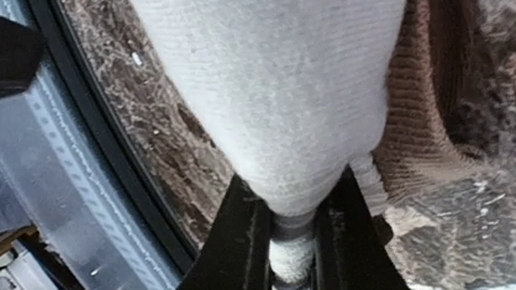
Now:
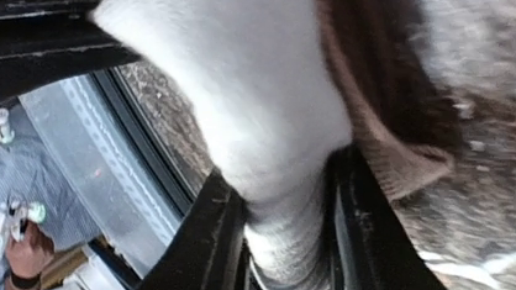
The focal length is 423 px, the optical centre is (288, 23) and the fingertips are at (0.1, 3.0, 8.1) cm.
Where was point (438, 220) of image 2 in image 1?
[437, 261]
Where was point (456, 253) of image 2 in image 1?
[446, 286]
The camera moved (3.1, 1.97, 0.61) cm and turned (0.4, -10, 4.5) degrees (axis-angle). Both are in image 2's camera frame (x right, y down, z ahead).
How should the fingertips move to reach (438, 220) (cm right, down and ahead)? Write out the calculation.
Match in image 1: (437, 261)
Lens distortion: too large to triangulate
Depth by eye ~ 9.0 cm
Right of the camera ~ 3.6 cm
Down from the camera ~ 4.7 cm
From the fingertips = (right, down, depth) - fingertips = (3.6, 4.7, 9.0) - (0.1, 3.0, 8.1) = (3.5, 1.7, 0.9) cm
Between the fingers? no
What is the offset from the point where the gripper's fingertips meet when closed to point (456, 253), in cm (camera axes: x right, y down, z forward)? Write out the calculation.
Match in image 1: (446, 286)
Lens distortion: too large to triangulate
Depth by eye ~ 9.1 cm
Right of the camera ~ 4.3 cm
Down from the camera ~ 5.9 cm
From the fingertips = (right, down, depth) - fingertips = (4.3, 5.9, 9.1) - (0.1, 3.0, 8.1) = (4.2, 2.9, 1.0) cm
Between the fingers? no
